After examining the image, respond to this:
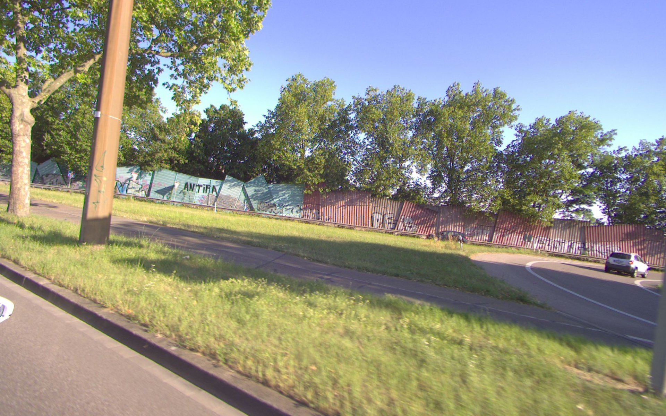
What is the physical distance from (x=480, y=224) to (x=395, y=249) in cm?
2891

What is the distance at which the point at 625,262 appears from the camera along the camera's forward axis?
25251mm

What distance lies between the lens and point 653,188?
39188 mm

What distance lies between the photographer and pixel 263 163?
1799 inches

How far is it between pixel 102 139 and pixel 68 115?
50741 millimetres

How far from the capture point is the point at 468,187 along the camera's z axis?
41251 millimetres

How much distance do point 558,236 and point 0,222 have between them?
4915 centimetres

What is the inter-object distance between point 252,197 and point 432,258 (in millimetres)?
32731

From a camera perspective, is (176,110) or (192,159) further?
(192,159)

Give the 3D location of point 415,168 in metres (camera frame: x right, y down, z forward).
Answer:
(11.10, -6.42, 47.07)

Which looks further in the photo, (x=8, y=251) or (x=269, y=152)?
(x=269, y=152)

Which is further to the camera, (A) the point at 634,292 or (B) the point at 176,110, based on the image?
(A) the point at 634,292

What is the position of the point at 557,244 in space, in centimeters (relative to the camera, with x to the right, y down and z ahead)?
(2741, 316, 4200)

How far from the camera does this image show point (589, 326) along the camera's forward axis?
7.23 metres

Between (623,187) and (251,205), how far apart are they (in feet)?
149

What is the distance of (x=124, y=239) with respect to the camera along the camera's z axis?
378 inches

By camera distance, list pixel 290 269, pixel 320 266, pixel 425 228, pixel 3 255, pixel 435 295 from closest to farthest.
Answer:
pixel 3 255
pixel 435 295
pixel 290 269
pixel 320 266
pixel 425 228

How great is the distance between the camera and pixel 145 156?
1843 inches

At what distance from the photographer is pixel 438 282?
10.0m

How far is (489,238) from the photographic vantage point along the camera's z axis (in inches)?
1679

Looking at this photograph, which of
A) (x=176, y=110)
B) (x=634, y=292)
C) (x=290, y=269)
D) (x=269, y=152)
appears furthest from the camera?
(x=269, y=152)

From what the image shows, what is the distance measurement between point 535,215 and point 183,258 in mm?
42439

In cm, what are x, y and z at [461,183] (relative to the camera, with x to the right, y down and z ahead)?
(1717, -441, 4625)
